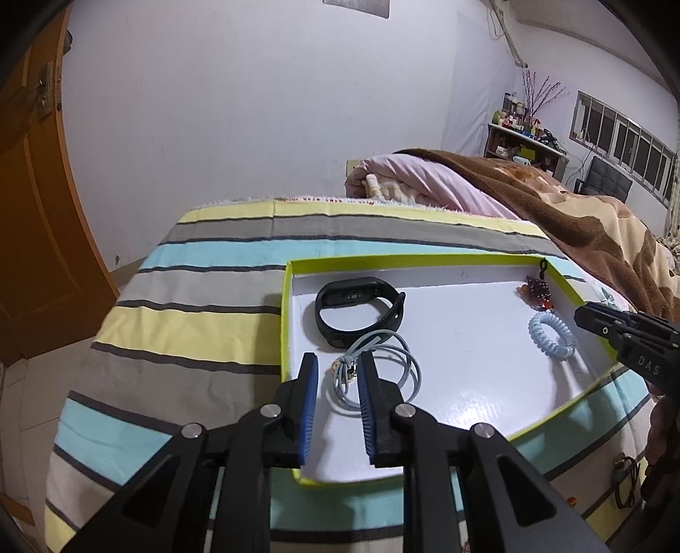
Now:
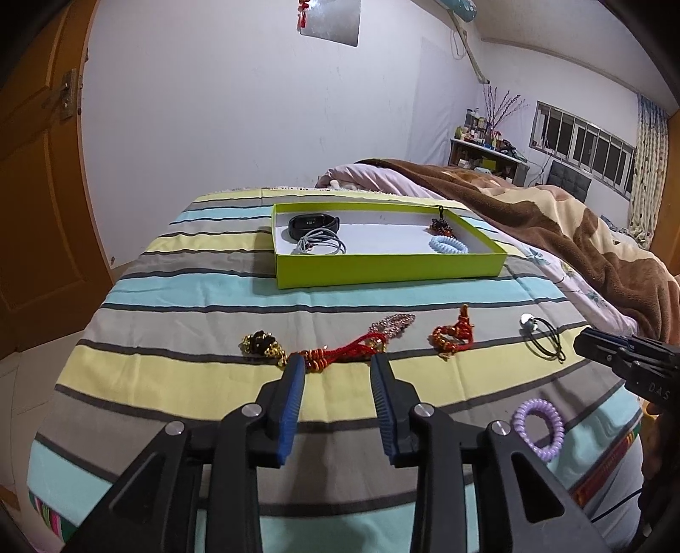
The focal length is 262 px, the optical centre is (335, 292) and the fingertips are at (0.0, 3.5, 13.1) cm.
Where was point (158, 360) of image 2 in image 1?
out of view
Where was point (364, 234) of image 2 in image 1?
[440, 304]
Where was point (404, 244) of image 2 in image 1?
[495, 326]
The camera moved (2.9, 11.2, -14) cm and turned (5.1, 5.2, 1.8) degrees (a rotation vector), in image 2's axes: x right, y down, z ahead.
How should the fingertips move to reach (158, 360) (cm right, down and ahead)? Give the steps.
In image 1: out of view, so can't triangulate
Depth ≈ 15.5 cm
Right of the camera ≈ -13.0 cm
Down from the camera ≈ 5.0 cm
Offset = (right, down, depth) − fingertips = (-13.0, 5.0, 15.5) − (0.0, 3.5, 13.1) = (-13.0, 1.5, 2.4) cm
Between the fingers? no
